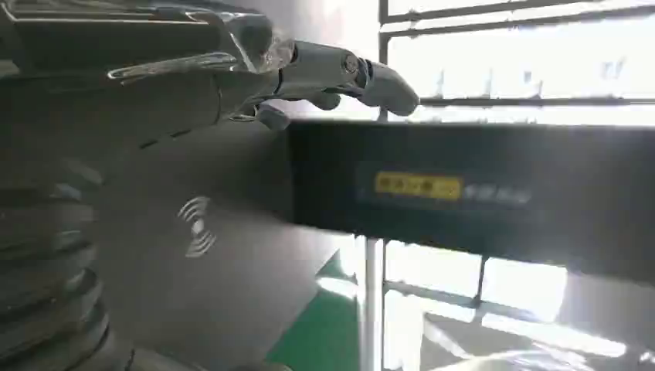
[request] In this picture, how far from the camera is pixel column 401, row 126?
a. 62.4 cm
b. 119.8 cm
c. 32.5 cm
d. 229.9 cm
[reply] c
